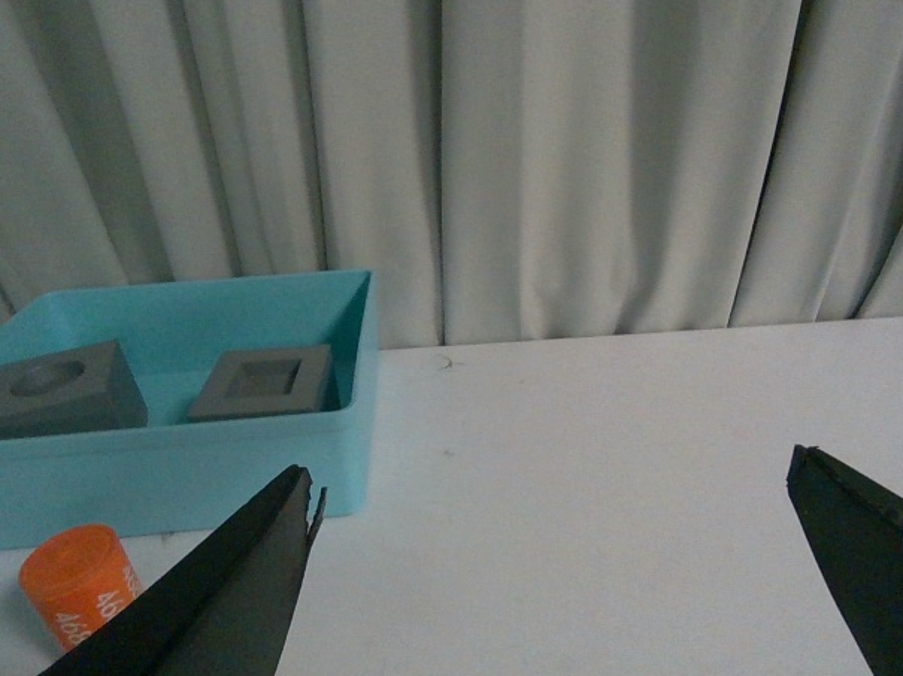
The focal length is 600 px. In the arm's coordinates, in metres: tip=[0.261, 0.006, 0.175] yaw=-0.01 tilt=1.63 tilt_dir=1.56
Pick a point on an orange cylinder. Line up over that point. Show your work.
Orange cylinder: at (78, 579)
Going straight down, the gripper lands: below the picture
Error right in the picture ~ -0.219 m
Error up in the picture ~ 0.132 m
Picture right, in the arm's axes = (cos(yaw), sin(yaw)) = (cos(-0.01), sin(-0.01)) = (1.000, -0.010)
Picture up, in the arm's axes = (-sin(yaw), cos(yaw)) = (0.010, 1.000)
Move = error right * picture right + error up * picture up = -0.219 * (1.000, -0.010) + 0.132 * (0.010, 1.000) = (-0.218, 0.134) m
Target = tip + move = (0.261, 0.006) + (-0.218, 0.134) = (0.043, 0.140) m
Length of the move = sqrt((-0.218)**2 + 0.134**2) = 0.256 m
Lined up already (within 0.02 m)? 0.256 >= 0.02, so no
